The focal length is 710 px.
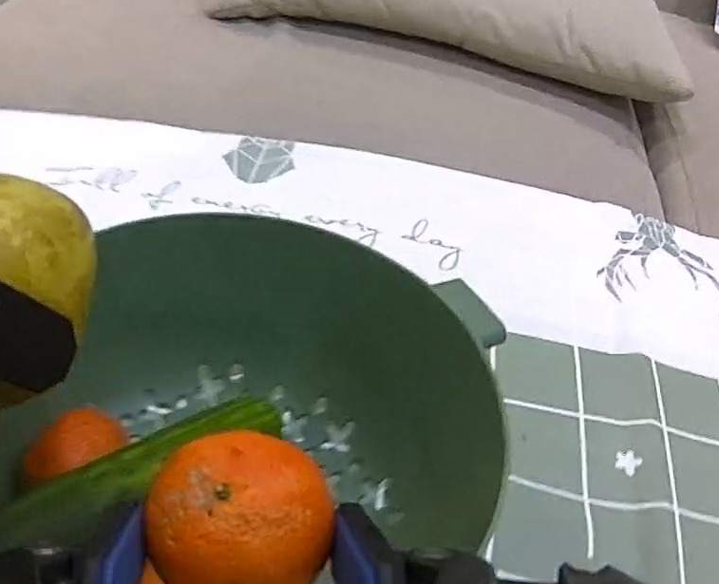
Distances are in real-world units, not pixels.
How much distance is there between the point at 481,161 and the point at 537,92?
137 mm

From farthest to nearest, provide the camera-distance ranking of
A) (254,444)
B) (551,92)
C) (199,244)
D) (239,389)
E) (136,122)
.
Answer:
(551,92)
(136,122)
(239,389)
(199,244)
(254,444)

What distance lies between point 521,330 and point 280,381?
5.54 inches

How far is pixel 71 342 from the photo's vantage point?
153 millimetres

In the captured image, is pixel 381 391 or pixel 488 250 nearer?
pixel 381 391

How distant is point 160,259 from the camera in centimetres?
28.8

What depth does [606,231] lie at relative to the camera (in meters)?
0.462

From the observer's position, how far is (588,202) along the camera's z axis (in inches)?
19.16

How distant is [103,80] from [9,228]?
450 mm

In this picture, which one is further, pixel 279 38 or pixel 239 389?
pixel 279 38

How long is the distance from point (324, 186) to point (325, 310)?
0.577 ft

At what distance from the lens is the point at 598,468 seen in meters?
0.316

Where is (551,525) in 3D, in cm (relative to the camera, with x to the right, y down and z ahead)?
(8.6, 9.8, 28.9)

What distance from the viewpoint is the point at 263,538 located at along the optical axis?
0.395 feet

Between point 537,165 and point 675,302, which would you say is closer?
point 675,302

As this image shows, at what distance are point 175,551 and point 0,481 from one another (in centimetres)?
15.2

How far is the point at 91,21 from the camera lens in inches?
24.96

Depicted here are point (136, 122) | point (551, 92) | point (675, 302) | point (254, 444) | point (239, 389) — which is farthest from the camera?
point (551, 92)

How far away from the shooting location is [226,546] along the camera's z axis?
0.389ft

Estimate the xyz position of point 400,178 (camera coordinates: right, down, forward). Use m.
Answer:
(0.028, -0.076, 0.475)

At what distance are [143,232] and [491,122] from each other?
0.357 m

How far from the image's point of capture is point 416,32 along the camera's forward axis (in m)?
0.611

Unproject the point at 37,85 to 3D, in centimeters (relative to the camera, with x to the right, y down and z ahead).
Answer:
(-26.5, -18.0, 54.2)
